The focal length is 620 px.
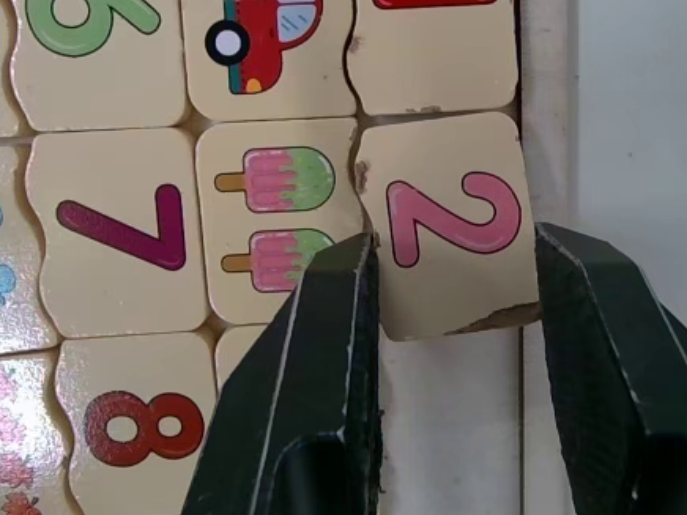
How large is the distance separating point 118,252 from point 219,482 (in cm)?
5.8

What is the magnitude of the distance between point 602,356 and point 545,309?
24 millimetres

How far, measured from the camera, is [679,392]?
2.44 inches

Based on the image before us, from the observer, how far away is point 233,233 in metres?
0.11

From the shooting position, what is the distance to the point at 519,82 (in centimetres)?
10.0

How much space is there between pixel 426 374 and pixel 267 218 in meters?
0.04

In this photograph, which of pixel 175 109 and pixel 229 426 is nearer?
pixel 229 426

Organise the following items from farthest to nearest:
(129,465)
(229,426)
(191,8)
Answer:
(129,465)
(191,8)
(229,426)

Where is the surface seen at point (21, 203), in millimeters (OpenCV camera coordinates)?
(-54, -9, 106)

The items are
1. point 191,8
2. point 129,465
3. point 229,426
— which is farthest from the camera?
point 129,465

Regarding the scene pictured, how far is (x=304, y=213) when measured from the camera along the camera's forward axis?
0.345 ft

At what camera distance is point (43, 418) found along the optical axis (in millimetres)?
116

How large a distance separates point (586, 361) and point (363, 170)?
4.5 cm

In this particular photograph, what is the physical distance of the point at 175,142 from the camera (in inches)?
4.05

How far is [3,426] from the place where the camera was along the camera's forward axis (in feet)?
0.38

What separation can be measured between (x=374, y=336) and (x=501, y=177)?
0.03 metres

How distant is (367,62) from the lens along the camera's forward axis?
9.8 cm

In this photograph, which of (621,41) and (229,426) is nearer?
(229,426)

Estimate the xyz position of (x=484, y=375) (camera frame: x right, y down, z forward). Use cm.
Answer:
(2.7, 2.2, 11.5)

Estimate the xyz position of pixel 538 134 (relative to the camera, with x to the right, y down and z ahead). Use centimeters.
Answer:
(3.4, -2.1, 10.2)

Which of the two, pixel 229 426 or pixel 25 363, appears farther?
pixel 25 363

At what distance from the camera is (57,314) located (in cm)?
11.1
